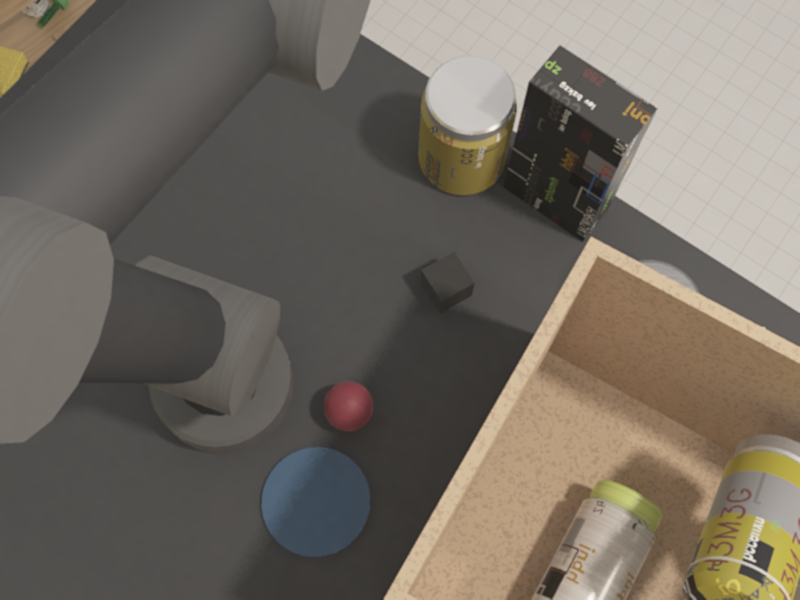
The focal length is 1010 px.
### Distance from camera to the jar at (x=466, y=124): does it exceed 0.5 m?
Yes.

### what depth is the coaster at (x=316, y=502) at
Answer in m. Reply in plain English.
The distance between the lens and the coaster at (x=316, y=502) is 0.809 m.

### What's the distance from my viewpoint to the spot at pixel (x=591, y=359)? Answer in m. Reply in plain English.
The picture puts the spot at pixel (x=591, y=359) at a depth of 0.815 m.

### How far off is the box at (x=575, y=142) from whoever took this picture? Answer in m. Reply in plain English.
The box at (x=575, y=142) has a depth from the camera of 0.762 m.

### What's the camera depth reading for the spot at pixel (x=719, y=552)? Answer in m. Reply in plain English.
The estimated depth of the spot at pixel (x=719, y=552) from the camera is 0.628 m.

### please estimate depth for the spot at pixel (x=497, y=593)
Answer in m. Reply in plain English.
Measured from the camera, the spot at pixel (x=497, y=593) is 0.788 m away.

